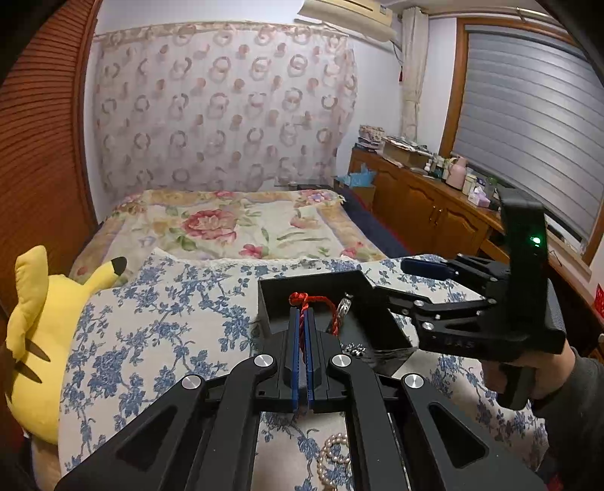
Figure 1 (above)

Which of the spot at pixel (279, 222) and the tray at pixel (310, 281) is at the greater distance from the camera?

the spot at pixel (279, 222)

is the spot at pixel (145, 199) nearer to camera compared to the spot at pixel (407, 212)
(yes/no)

yes

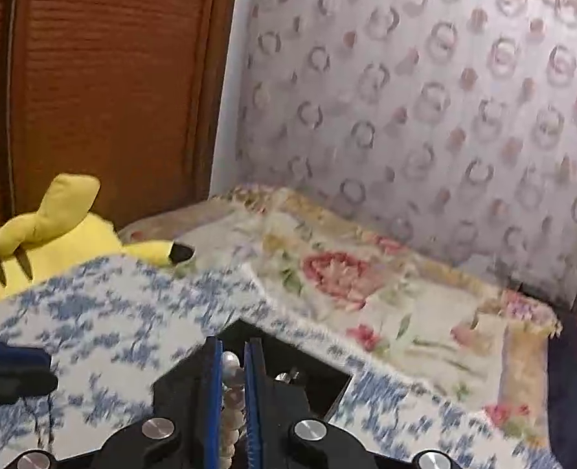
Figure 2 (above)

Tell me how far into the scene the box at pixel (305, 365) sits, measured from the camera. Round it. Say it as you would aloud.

thirty-seven centimetres

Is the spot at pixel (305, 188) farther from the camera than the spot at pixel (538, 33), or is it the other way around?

the spot at pixel (305, 188)

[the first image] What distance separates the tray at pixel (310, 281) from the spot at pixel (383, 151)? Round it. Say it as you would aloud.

one hundred eighty-eight centimetres

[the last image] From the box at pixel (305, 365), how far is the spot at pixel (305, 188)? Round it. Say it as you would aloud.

two hundred one centimetres

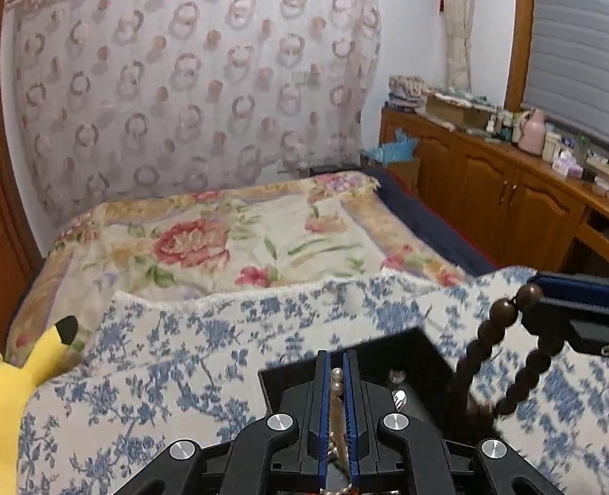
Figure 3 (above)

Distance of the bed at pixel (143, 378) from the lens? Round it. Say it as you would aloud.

twenty-five centimetres

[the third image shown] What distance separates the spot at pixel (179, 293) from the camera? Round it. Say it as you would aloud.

seventy-six centimetres

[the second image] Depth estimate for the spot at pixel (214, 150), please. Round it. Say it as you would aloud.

two hundred thirty-eight centimetres

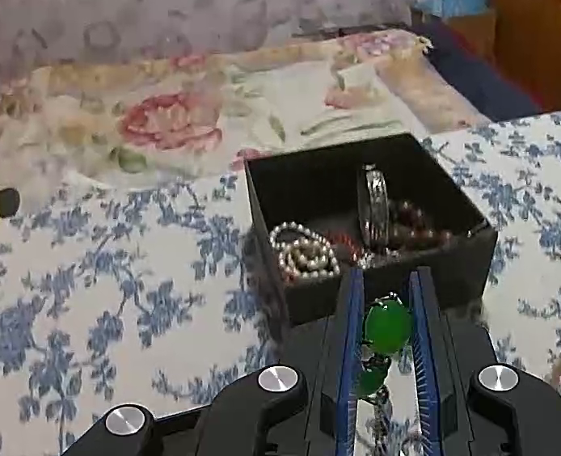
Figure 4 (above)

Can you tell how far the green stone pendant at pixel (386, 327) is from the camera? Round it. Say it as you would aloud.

twelve centimetres

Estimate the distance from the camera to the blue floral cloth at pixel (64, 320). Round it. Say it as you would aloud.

thirty-two centimetres

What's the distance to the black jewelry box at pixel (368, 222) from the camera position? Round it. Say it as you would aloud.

thirty-three centimetres

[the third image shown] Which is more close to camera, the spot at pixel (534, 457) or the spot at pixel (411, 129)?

the spot at pixel (534, 457)

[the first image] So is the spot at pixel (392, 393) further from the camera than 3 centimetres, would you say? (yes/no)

yes

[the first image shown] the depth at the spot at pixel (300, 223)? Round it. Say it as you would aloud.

one hundred eleven centimetres

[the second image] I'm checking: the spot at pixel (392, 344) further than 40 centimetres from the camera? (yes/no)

yes

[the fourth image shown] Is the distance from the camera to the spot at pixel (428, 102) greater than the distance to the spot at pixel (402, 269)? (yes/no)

yes

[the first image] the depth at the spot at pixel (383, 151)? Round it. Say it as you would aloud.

one hundred seventy-five centimetres

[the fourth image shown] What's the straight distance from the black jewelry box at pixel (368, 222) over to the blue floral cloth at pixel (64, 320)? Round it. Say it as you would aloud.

twenty-two centimetres

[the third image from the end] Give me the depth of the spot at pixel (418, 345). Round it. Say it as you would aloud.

ninety-seven centimetres

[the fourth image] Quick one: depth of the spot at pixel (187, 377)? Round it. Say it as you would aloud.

twenty-eight centimetres

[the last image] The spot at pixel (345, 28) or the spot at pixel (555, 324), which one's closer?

the spot at pixel (555, 324)

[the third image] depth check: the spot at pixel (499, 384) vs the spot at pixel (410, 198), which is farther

the spot at pixel (410, 198)

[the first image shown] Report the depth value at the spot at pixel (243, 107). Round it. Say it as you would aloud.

one hundred fifty-seven centimetres

